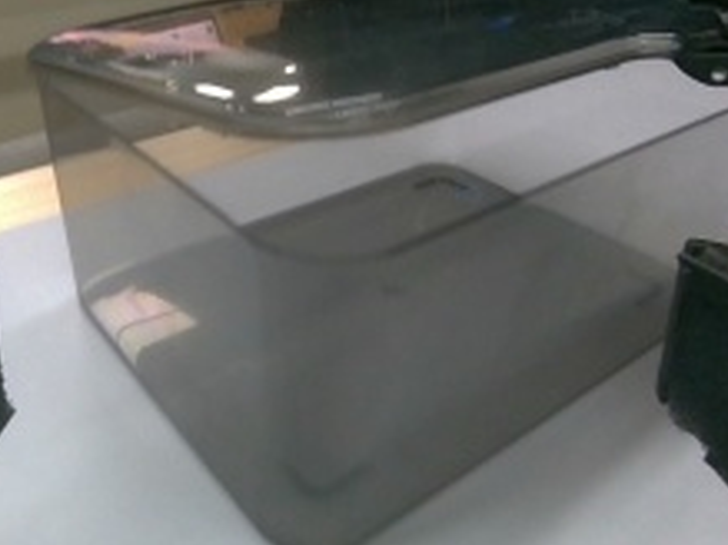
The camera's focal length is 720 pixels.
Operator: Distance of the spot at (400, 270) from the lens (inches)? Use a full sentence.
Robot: The spot at (400, 270) is at a depth of 6.2 in.
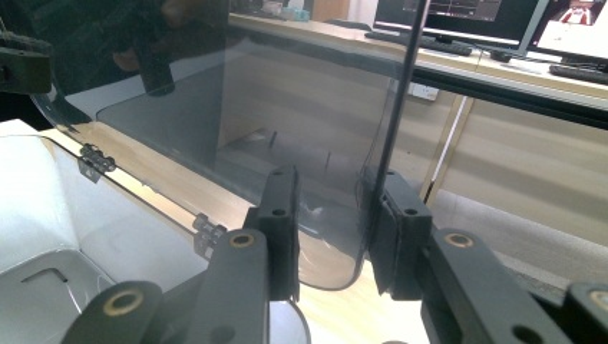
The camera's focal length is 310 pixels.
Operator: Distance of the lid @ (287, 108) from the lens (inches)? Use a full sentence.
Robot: The lid @ (287, 108) is at a depth of 3.8 in.
